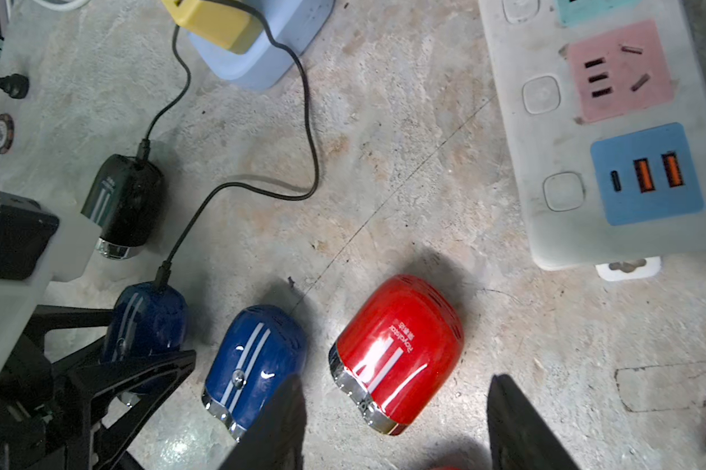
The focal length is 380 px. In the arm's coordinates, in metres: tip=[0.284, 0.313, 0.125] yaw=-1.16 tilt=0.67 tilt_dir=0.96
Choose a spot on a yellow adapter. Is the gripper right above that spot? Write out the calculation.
Yellow adapter: pixel (230, 28)
Spot straight below the gripper: (476, 303)
Error right in the image: about -0.128 m
Error up in the image: about 0.142 m
Image right, in the arm's axes = (cos(yaw), sin(yaw)) = (cos(-1.16), sin(-1.16)) = (0.399, -0.917)
Image up, in the arm's axes = (-sin(yaw), cos(yaw)) = (0.917, 0.399)
Move = error right * image right + error up * image up = -0.128 * (0.399, -0.917) + 0.142 * (0.917, 0.399) = (0.079, 0.174) m
Goal = tip + move = (0.284, 0.313) + (0.079, 0.174) = (0.363, 0.487) m
Length of the move = sqrt(0.079^2 + 0.174^2) = 0.191 m
Lined up (within 0.02 m)? 0.191 >= 0.02, so no
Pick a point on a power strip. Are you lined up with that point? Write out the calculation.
Power strip: pixel (614, 142)
Spot straight below the gripper: (476, 303)
Error right in the image: about 0.064 m
Error up in the image: about 0.072 m
Image right, in the arm's axes = (cos(yaw), sin(yaw)) = (cos(-1.16), sin(-1.16)) = (0.399, -0.917)
Image up, in the arm's axes = (-sin(yaw), cos(yaw)) = (0.917, 0.399)
Move = error right * image right + error up * image up = 0.064 * (0.399, -0.917) + 0.072 * (0.917, 0.399) = (0.092, -0.030) m
Goal = tip + move = (0.284, 0.313) + (0.092, -0.030) = (0.376, 0.283) m
Length of the move = sqrt(0.092^2 + (-0.030)^2) = 0.097 m
Lined up (within 0.02 m)? 0.097 >= 0.02, so no
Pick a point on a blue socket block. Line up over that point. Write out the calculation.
Blue socket block: pixel (645, 168)
Spot straight below the gripper: (476, 303)
Error right in the image: about 0.074 m
Error up in the image: about 0.062 m
Image right, in the arm's axes = (cos(yaw), sin(yaw)) = (cos(-1.16), sin(-1.16)) = (0.399, -0.917)
Image up, in the arm's axes = (-sin(yaw), cos(yaw)) = (0.917, 0.399)
Move = error right * image right + error up * image up = 0.074 * (0.399, -0.917) + 0.062 * (0.917, 0.399) = (0.086, -0.043) m
Goal = tip + move = (0.284, 0.313) + (0.086, -0.043) = (0.370, 0.270) m
Length of the move = sqrt(0.086^2 + (-0.043)^2) = 0.096 m
Lined up already (within 0.02 m)? 0.096 >= 0.02, so no
